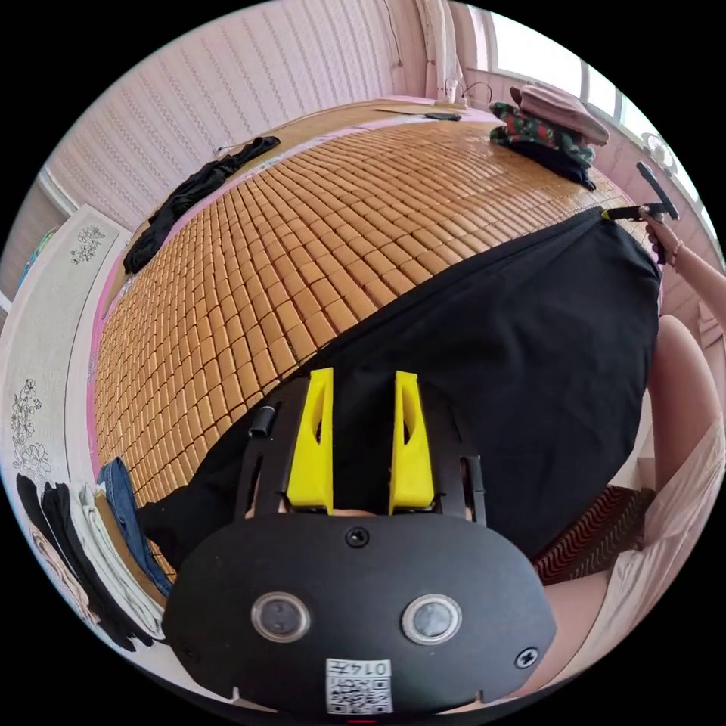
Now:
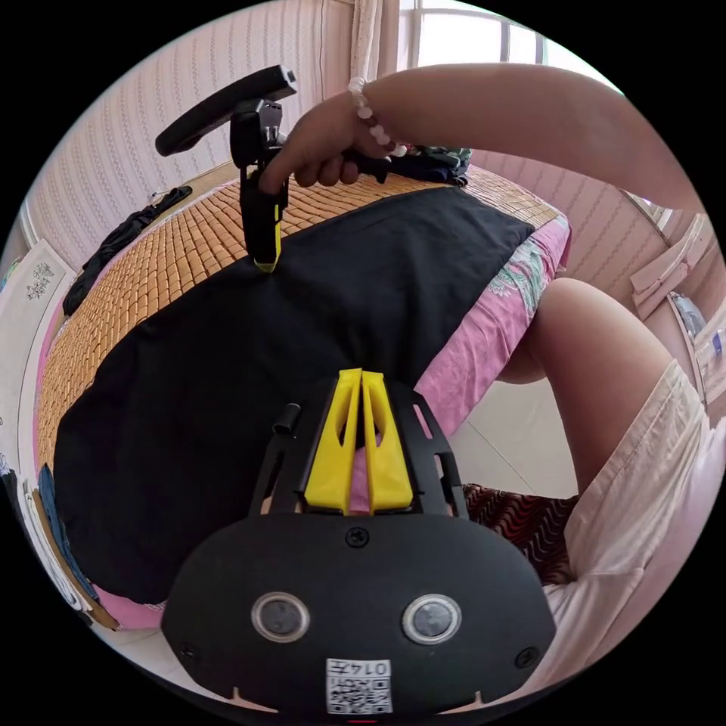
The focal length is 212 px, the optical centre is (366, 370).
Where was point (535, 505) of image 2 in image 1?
[623, 494]
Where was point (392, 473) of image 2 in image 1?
moved
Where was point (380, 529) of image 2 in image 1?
on the gripper
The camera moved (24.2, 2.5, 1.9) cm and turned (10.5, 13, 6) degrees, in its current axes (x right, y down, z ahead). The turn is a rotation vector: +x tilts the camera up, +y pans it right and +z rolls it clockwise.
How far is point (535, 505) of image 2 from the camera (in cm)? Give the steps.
In image 1: (623, 494)
Lens distortion: too large to triangulate
Depth ≈ 24.5 cm
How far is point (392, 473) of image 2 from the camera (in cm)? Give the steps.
In image 1: it moved, so can't triangulate
Depth ≈ 6.9 cm
